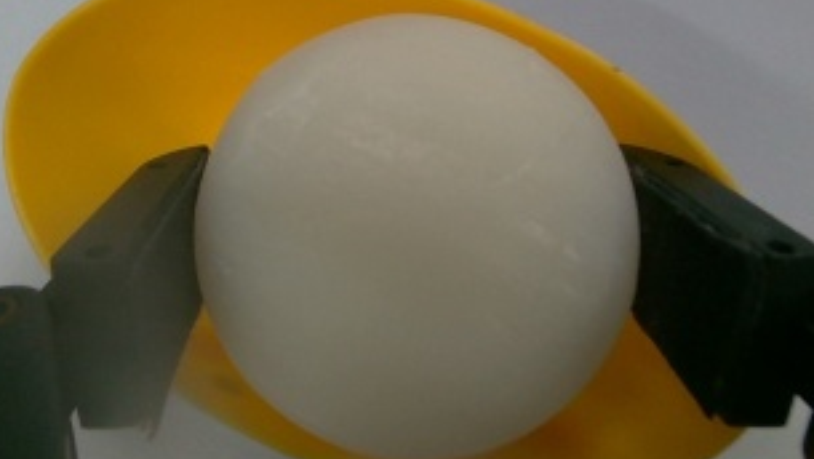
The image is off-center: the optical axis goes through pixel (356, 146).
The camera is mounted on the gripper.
Determine the vector, in millimeters, from the camera's origin to the white ball, with components along x right, y forward, z up.
=> (8, 74, -12)
